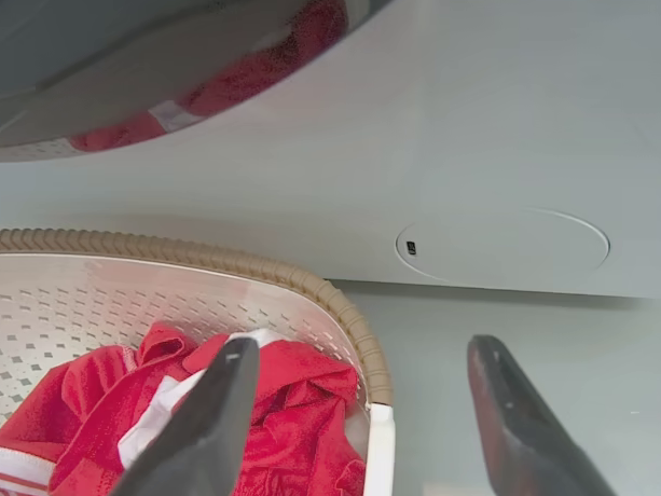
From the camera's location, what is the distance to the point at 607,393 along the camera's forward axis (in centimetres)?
30.6

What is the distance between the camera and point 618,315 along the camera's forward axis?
0.328m

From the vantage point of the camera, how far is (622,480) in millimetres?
281

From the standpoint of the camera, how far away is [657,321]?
0.317 meters

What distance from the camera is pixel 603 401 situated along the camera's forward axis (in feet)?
1.000
